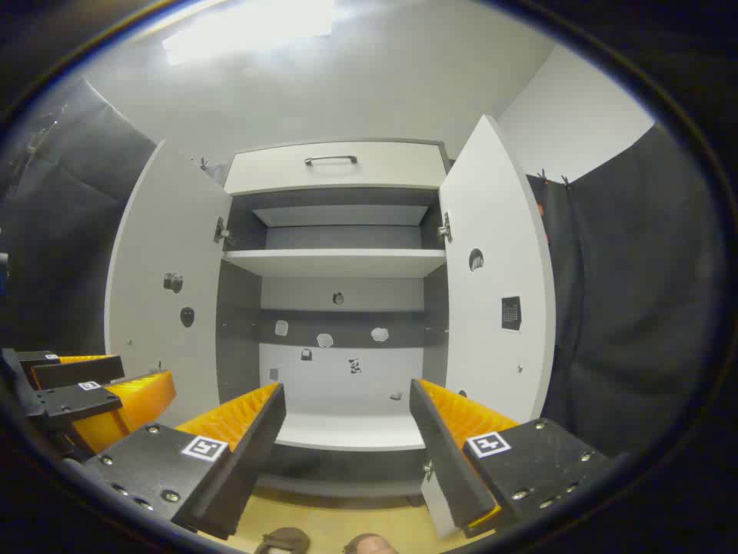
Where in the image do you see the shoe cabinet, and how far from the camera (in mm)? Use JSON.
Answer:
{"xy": [337, 308], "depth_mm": 706}

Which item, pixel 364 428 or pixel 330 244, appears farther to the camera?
pixel 330 244

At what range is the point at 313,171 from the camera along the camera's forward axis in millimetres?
493

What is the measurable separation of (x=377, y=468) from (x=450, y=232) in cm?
72.6

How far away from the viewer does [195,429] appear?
0.219ft

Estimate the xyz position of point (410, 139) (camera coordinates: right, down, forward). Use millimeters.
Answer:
(114, -396, 535)

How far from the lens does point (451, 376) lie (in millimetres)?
410

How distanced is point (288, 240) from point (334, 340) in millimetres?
372

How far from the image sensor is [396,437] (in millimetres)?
481

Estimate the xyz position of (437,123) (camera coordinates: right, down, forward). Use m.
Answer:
(0.539, -1.291, 1.459)

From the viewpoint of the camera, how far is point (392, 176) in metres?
0.497

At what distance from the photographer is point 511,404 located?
0.212 m

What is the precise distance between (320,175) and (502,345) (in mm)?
493

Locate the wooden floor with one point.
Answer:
(344, 517)

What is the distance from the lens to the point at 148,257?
0.246 m

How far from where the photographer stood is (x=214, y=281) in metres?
0.440

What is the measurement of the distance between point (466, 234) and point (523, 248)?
158 mm

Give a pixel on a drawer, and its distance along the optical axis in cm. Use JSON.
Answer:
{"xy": [333, 165], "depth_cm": 49.8}

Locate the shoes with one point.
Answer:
(282, 542)

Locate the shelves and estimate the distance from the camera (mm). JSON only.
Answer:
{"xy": [337, 263], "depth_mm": 541}

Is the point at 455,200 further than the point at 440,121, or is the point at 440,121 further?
the point at 440,121

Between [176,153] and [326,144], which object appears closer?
[176,153]
